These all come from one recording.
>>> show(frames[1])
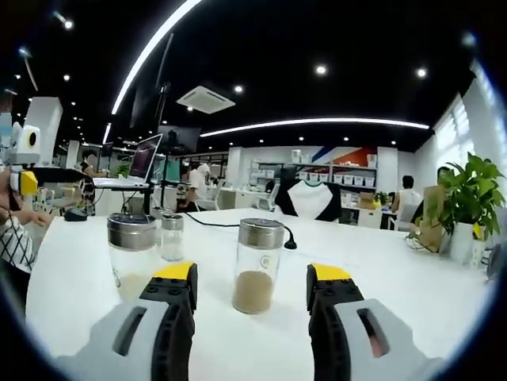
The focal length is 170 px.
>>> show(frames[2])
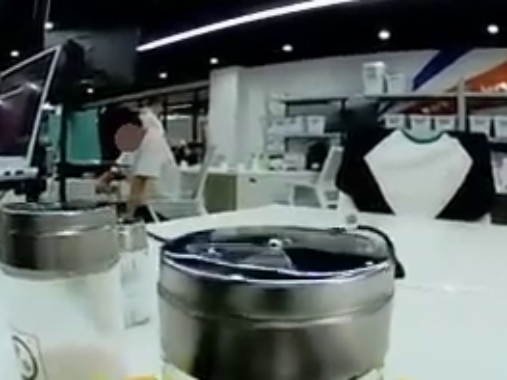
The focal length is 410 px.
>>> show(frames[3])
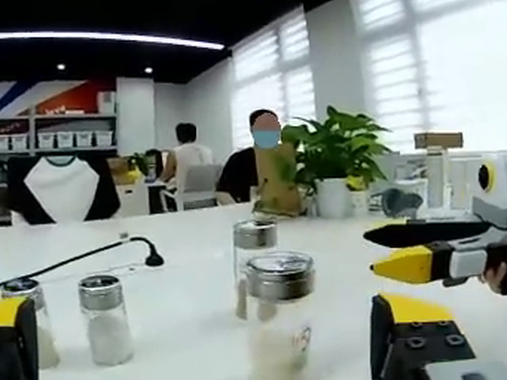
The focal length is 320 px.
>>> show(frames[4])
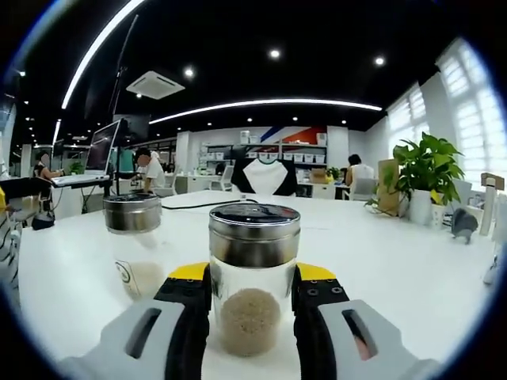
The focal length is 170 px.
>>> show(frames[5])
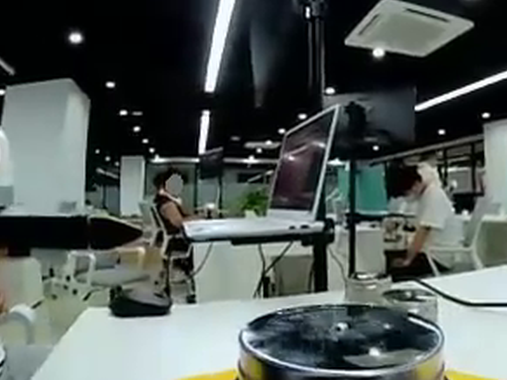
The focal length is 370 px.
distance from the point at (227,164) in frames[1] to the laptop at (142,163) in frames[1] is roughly 5.16 m
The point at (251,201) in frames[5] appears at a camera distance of 3.24 m.
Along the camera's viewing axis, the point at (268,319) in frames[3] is 0.22 m out.
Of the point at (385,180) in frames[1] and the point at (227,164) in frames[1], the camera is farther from the point at (227,164) in frames[1].
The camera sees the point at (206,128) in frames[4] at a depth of 5.64 m.
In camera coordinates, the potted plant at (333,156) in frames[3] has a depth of 0.92 m.
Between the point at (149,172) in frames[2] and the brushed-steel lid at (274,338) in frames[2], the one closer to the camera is the brushed-steel lid at (274,338) in frames[2].
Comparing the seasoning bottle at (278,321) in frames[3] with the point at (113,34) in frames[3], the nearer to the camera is the seasoning bottle at (278,321) in frames[3].
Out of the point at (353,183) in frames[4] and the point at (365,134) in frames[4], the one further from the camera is the point at (365,134) in frames[4].
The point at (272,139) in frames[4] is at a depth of 5.23 m.
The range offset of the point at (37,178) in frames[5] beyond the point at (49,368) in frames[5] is 3.19 m.
